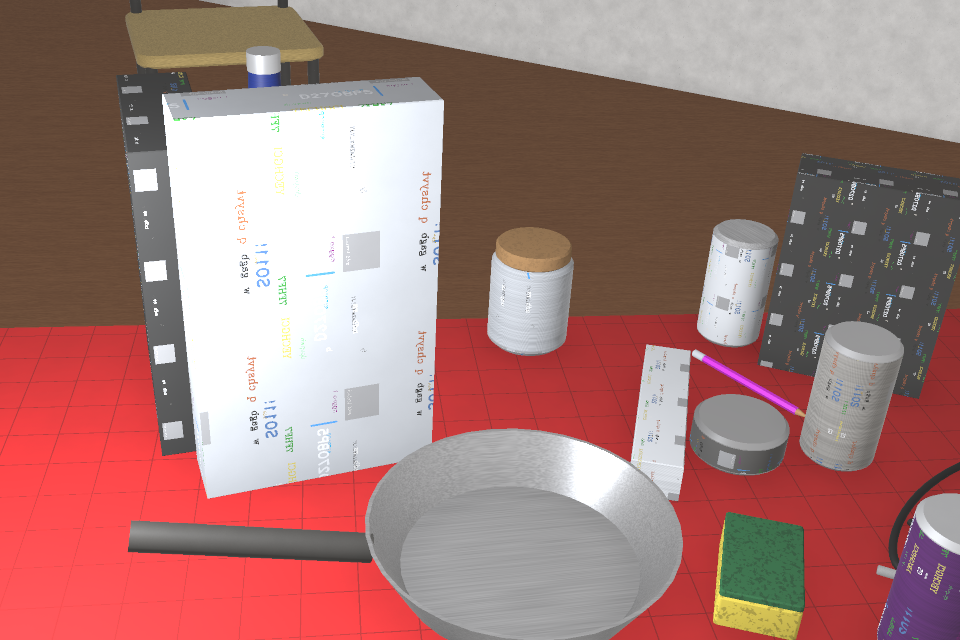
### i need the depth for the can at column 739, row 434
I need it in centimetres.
96.2 centimeters

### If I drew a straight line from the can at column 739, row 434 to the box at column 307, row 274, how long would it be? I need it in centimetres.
40.4 centimeters

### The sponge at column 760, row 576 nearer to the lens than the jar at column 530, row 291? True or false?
True

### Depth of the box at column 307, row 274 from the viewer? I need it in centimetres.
83.5 centimeters

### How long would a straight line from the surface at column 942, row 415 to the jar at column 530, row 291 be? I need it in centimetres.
41.9 centimeters

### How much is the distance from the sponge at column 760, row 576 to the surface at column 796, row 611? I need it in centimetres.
3.6 centimeters

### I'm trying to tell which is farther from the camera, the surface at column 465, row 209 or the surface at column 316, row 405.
The surface at column 465, row 209

